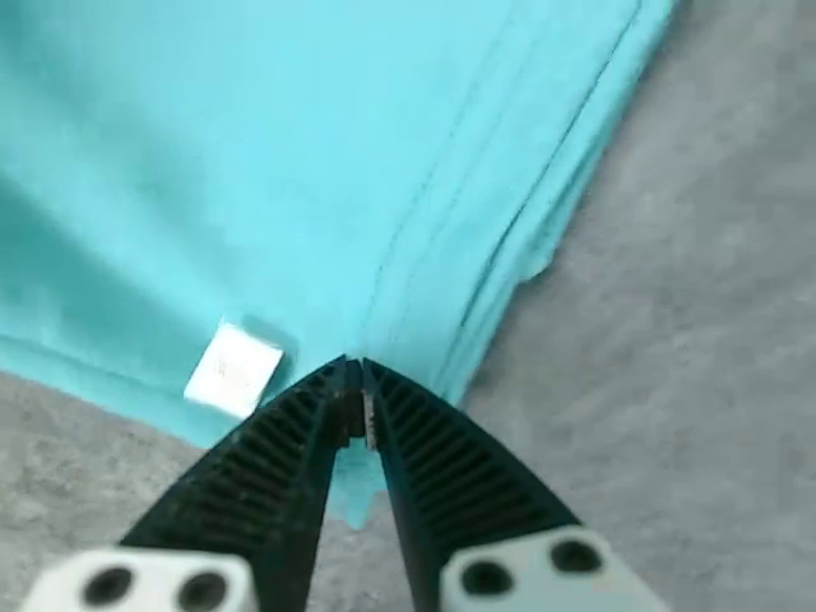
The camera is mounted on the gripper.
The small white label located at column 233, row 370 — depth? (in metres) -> 0.147 metres.
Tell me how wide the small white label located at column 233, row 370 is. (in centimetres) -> 1.8 centimetres.
